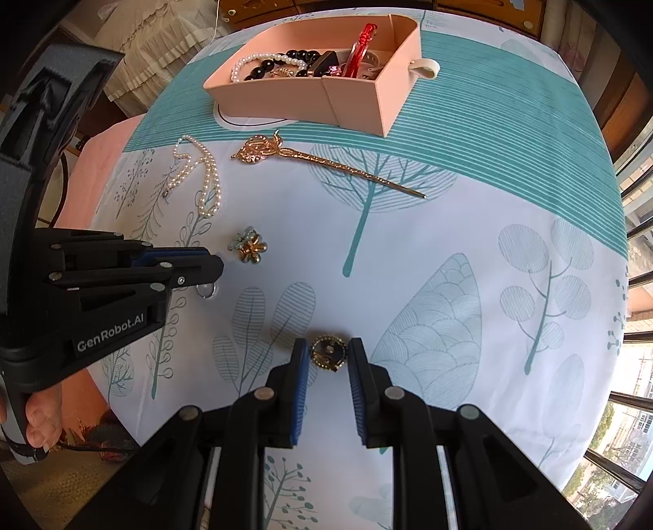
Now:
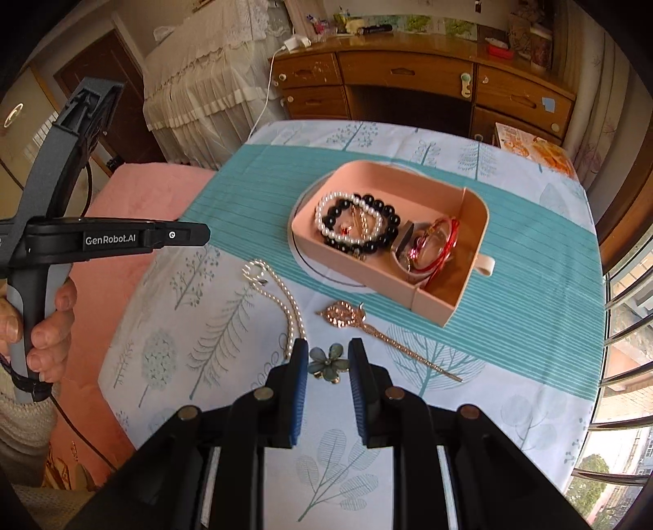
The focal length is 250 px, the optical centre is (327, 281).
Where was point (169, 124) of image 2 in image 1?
[129, 87]
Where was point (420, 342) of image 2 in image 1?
[354, 156]
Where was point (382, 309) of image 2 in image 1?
[303, 133]
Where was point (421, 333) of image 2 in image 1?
[355, 146]
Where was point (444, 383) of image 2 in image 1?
[397, 201]
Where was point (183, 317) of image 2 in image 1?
[121, 220]
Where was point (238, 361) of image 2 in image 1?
[159, 237]
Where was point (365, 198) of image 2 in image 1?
[289, 53]
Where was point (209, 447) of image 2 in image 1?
on the gripper
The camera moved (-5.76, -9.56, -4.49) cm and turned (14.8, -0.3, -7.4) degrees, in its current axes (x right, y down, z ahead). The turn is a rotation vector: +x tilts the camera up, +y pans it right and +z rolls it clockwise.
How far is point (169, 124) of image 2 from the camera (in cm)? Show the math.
Same point in image 1: (129, 87)
Lens distortion: too large to triangulate
Depth ~ 125.0 cm
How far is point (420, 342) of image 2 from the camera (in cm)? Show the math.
Same point in image 1: (354, 156)
Lens distortion: too large to triangulate
Depth ~ 21.2 cm
